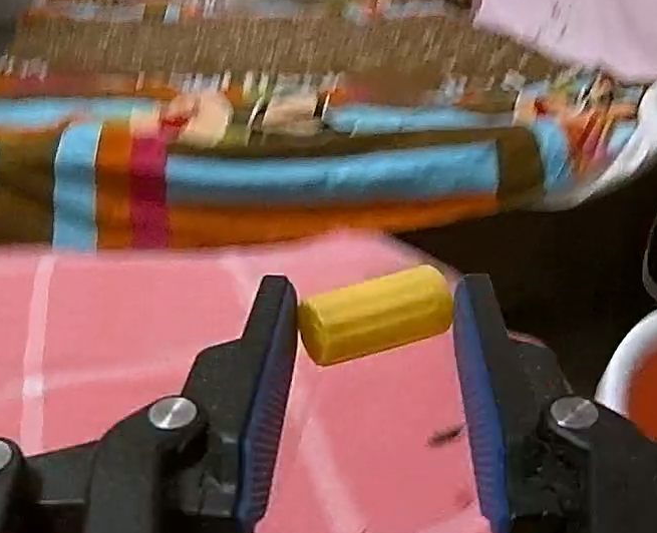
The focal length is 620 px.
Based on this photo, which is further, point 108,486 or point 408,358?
point 408,358

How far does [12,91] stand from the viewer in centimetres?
89.0

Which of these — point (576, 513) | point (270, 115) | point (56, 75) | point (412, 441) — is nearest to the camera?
point (576, 513)

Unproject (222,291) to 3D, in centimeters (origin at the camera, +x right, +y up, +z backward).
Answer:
(-5.3, -1.3, -30.6)

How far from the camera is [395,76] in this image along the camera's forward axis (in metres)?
1.17

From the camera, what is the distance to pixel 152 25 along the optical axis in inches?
60.73

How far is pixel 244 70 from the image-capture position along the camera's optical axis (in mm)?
1181

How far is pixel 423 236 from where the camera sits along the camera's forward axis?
0.75 metres

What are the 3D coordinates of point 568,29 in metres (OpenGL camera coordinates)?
(0.653, 0.628, -1.496)

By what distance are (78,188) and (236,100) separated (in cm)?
41.8

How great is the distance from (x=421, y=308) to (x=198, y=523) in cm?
6.7

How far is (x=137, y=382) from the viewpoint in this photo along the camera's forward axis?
0.25 m

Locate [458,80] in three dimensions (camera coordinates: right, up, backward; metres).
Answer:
(0.255, 0.361, -1.150)

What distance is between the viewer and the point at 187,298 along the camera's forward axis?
298 mm

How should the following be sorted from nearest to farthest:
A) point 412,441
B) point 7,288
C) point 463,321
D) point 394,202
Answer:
point 463,321 < point 412,441 < point 7,288 < point 394,202

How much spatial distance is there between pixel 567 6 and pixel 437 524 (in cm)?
163.1

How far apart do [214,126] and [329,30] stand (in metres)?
0.94

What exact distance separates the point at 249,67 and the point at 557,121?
659mm

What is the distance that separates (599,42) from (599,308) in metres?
0.85

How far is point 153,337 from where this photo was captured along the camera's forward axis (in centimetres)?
27.2

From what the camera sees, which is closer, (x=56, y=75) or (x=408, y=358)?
(x=408, y=358)

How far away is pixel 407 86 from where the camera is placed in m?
1.11
